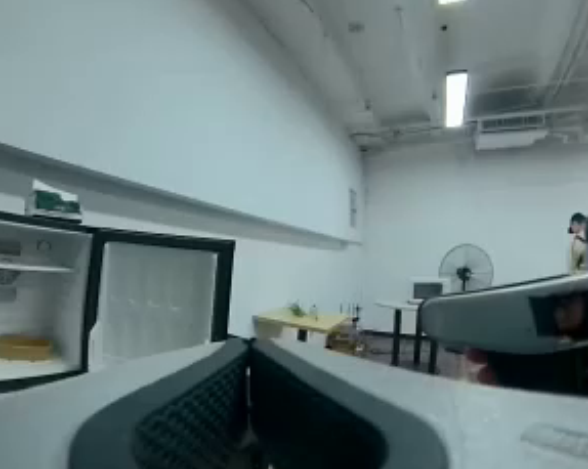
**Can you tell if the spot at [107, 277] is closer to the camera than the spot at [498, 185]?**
yes

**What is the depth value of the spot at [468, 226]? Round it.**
4.4 m

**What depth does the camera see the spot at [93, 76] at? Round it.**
1.0 m

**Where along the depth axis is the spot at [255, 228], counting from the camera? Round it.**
2.4 m

